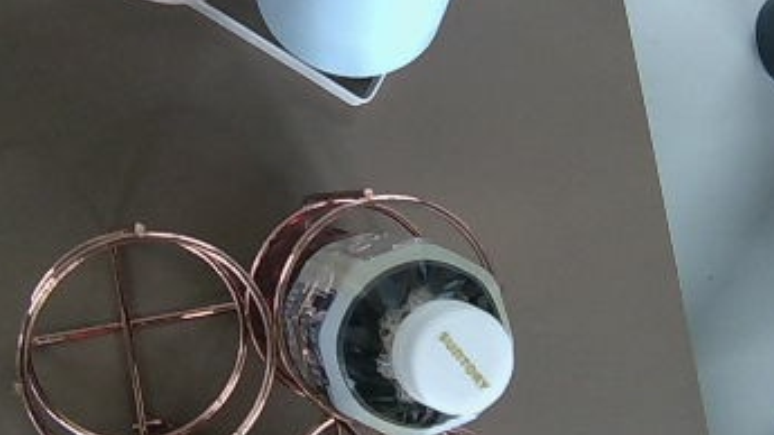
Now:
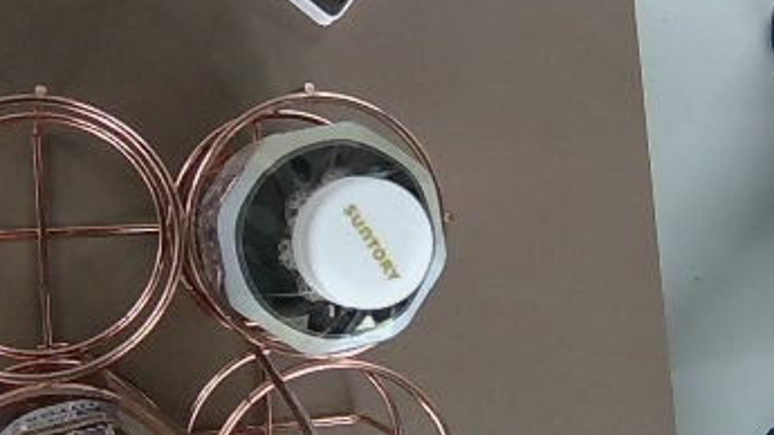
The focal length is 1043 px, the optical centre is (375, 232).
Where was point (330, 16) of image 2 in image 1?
[362, 99]
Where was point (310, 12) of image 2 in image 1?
[343, 96]
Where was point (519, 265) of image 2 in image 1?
[552, 299]
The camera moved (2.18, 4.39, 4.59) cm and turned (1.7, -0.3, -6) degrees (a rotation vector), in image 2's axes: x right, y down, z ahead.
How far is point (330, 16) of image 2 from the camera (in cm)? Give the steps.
Match in image 1: (362, 99)
Lens distortion: small
Without the rotation = (362, 99) rotated by (-1.7, 0.3, 6) degrees = (380, 130)
Disparity in y = 130 - 16 = 114 px
Pixels from centre = 130 - 232 = -102 px
Depth = (focal length * move down - pixels from centre * move ahead) / disparity = (1043 * 4.39 - (-102) * 4.59) / 114 = (4578.77 - (-468.18)) / 114 = 5046.95 / 114 = 44.3 cm
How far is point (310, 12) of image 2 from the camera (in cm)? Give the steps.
Match in image 1: (343, 96)
Lens distortion: small
Without the rotation = (343, 96) rotated by (-1.7, 0.3, 6) degrees = (361, 125)
Disparity in y = 125 - 12 = 113 px
Pixels from centre = 125 - 232 = -107 px
Depth = (focal length * move down - pixels from centre * move ahead) / disparity = (1043 * 4.39 - (-107) * 4.59) / 113 = (4578.77 - (-491.13)) / 113 = 5069.9 / 113 = 44.9 cm
